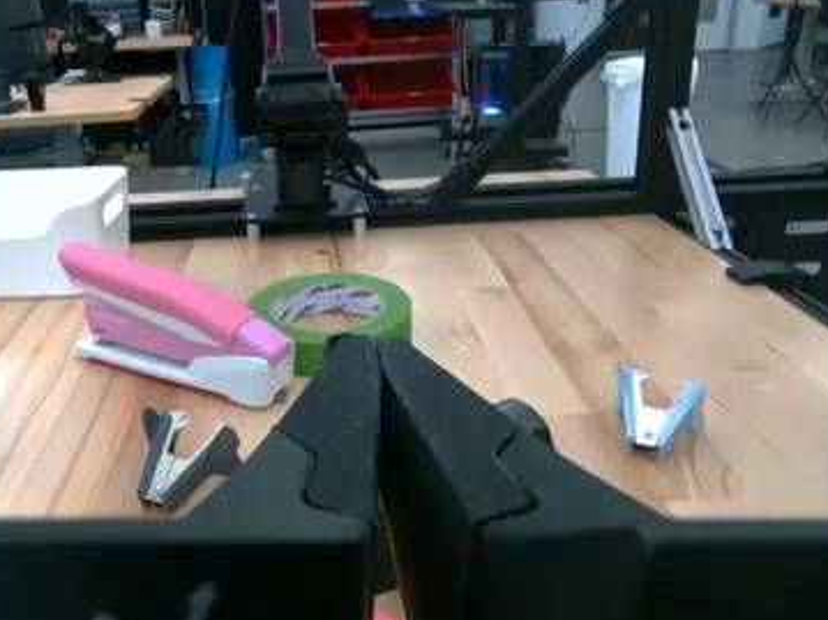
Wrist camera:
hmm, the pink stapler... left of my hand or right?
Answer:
Left
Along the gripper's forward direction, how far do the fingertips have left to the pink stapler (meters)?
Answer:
About 0.330 m
